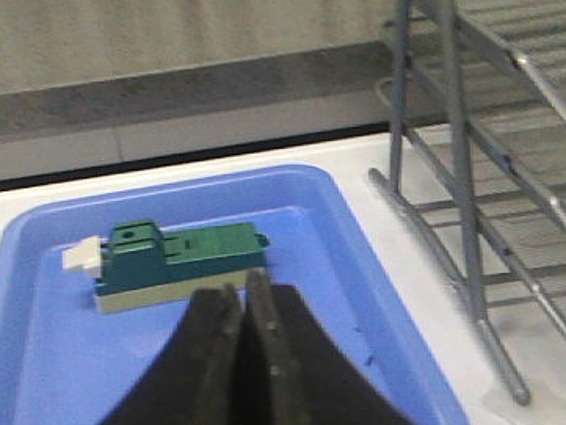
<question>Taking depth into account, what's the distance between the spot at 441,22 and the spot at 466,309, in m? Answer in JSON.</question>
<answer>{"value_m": 0.193}</answer>
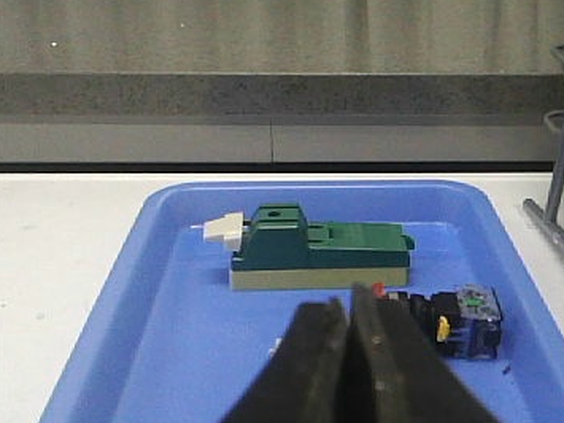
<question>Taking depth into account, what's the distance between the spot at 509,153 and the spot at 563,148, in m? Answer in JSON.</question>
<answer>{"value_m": 0.154}</answer>
